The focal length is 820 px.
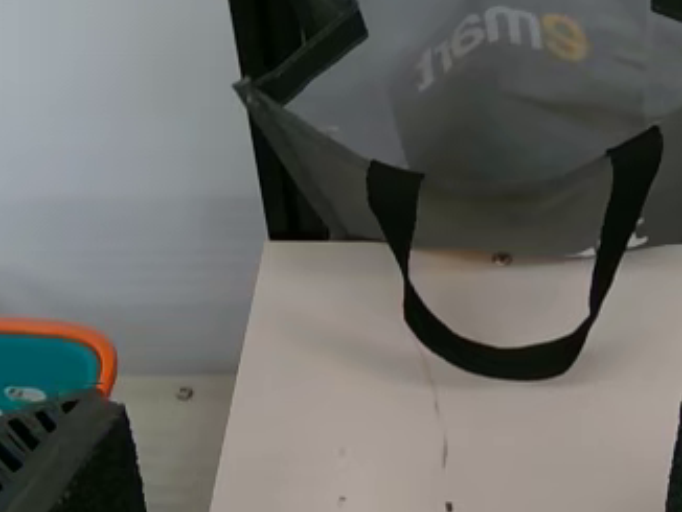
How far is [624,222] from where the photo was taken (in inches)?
14.53

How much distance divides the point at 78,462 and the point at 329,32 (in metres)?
0.34

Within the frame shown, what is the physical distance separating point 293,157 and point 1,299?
1.765ft

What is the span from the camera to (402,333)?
528 millimetres

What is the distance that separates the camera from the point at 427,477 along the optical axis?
44.3cm

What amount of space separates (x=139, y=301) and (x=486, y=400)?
505mm

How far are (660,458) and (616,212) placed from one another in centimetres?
16.7

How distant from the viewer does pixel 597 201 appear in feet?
1.37

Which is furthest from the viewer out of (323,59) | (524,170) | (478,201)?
(524,170)

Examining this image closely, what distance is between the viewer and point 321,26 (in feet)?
1.52

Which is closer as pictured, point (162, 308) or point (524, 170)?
point (524, 170)

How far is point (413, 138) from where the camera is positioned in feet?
2.17

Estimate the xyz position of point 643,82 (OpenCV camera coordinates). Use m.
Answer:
(0.223, -0.129, 0.591)

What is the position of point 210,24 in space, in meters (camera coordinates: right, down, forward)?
(-0.101, -0.184, 0.693)

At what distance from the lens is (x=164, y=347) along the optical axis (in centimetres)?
92.9

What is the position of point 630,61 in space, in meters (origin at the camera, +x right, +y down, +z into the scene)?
(0.211, -0.142, 0.585)

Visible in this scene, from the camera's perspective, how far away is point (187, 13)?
0.69 m

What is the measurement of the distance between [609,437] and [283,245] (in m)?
0.27

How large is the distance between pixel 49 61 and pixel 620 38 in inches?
18.13

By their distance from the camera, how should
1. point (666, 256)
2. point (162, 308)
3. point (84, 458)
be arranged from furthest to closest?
point (162, 308), point (666, 256), point (84, 458)

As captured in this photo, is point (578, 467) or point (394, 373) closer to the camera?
point (578, 467)

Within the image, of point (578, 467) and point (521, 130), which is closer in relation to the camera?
point (578, 467)

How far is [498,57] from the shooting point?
2.124ft
